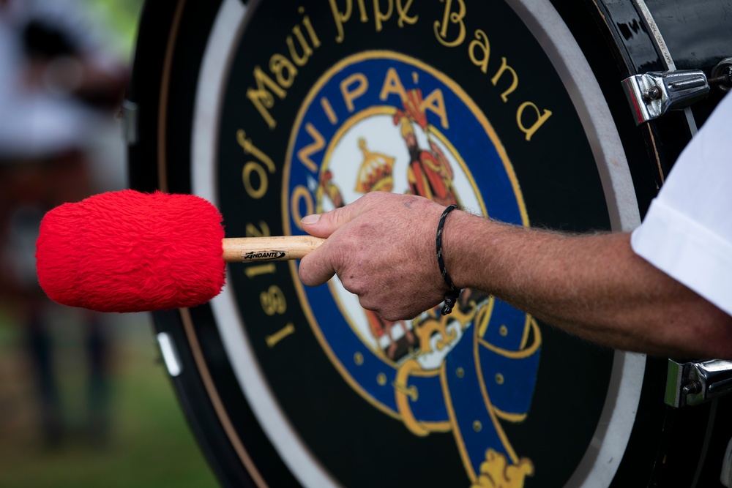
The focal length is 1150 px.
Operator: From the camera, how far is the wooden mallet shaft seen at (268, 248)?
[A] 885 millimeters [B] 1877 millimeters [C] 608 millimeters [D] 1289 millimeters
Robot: A
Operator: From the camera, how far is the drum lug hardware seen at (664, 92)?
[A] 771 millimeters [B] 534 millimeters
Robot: A
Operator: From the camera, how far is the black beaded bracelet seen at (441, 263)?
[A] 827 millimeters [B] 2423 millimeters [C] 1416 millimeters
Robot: A
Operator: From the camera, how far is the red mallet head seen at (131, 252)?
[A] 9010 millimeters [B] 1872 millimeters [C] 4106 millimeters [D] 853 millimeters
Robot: D
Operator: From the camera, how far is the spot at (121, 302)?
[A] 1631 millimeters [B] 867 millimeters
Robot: B
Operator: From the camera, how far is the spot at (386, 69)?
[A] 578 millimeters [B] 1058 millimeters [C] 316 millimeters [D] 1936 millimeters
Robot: B
